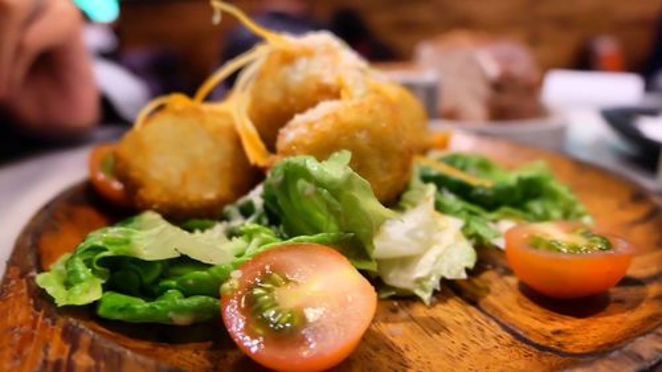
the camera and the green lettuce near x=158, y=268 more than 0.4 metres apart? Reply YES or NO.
NO
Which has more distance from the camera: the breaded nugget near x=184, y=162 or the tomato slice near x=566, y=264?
the breaded nugget
